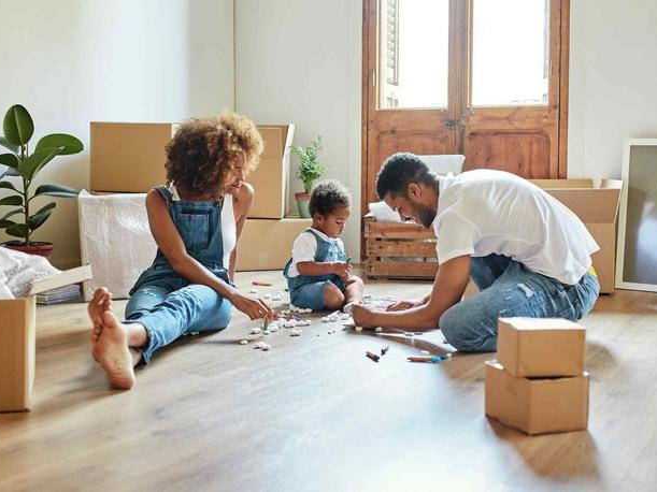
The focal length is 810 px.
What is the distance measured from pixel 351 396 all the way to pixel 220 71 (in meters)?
4.10

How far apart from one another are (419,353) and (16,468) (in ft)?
4.59

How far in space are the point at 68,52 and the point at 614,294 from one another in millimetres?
3163

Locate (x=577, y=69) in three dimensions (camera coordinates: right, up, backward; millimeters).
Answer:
(1510, 1071, -4886)

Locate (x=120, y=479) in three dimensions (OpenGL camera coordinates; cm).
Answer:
(-40, -45, -157)

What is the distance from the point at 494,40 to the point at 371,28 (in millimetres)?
844

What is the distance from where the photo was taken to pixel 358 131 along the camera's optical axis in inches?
219

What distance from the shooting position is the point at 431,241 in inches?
182

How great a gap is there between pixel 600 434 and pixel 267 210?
3.41 m

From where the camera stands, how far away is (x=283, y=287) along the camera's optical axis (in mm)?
4244

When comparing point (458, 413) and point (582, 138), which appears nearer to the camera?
point (458, 413)

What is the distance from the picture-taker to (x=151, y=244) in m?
3.98

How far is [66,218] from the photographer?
14.5ft

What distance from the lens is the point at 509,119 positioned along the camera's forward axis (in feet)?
16.8

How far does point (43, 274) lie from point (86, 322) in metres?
1.08

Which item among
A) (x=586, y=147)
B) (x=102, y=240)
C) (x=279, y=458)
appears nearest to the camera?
(x=279, y=458)

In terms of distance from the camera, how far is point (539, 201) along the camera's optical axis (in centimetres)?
268

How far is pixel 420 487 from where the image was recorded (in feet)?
5.05

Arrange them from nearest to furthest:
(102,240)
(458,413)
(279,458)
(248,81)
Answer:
(279,458), (458,413), (102,240), (248,81)

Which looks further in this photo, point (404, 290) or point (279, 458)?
point (404, 290)

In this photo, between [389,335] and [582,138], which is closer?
[389,335]

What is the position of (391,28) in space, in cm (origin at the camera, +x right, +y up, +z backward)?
(44, 150, -558)

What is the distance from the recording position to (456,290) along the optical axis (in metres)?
2.63
